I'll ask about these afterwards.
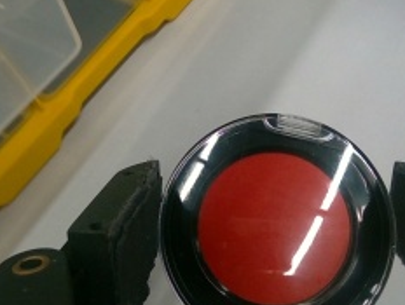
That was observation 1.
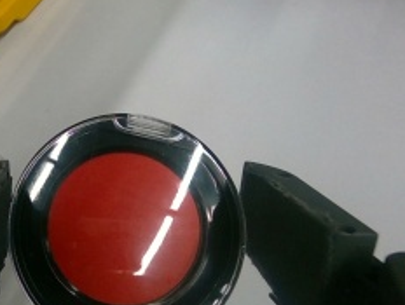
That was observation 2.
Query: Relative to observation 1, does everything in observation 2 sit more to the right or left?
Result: Left
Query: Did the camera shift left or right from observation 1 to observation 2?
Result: Right
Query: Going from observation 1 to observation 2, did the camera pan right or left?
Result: Right
